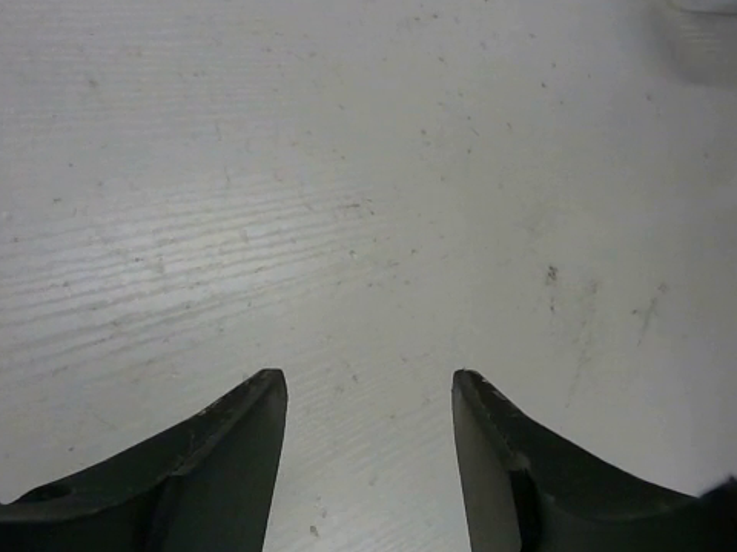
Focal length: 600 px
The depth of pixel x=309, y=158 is 24.3 cm.
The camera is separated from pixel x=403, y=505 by 22.9 cm.
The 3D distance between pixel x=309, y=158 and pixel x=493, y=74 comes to 12.6 cm.
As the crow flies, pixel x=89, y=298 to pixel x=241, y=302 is 4.9 cm.
